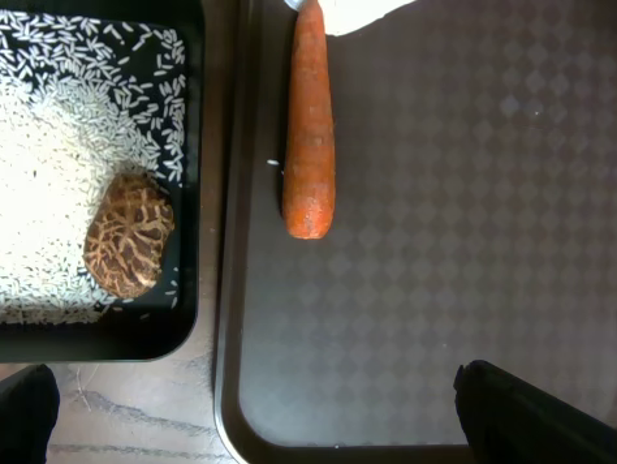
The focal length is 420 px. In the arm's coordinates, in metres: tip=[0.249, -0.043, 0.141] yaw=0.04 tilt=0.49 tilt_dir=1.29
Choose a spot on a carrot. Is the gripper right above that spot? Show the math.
Carrot: pixel (309, 130)
Spot straight below the gripper: (213, 295)
Error right in the picture ≈ 0.049 m
Error up in the picture ≈ 0.090 m
Picture right, in the arm's axes = (cos(yaw), sin(yaw)) = (cos(0.04), sin(0.04)) = (0.999, 0.040)
Picture up, in the arm's axes = (-sin(yaw), cos(yaw)) = (-0.040, 0.999)
Move = error right · picture right + error up · picture up = 0.049 · (0.999, 0.040) + 0.090 · (-0.040, 0.999) = (0.045, 0.092) m
Goal = tip + move = (0.249, -0.043) + (0.045, 0.092) = (0.294, 0.049) m
Length of the move = √(0.045² + 0.092²) = 0.102 m
Lined up (within 0.02 m)? 0.102 ≥ 0.02, so no
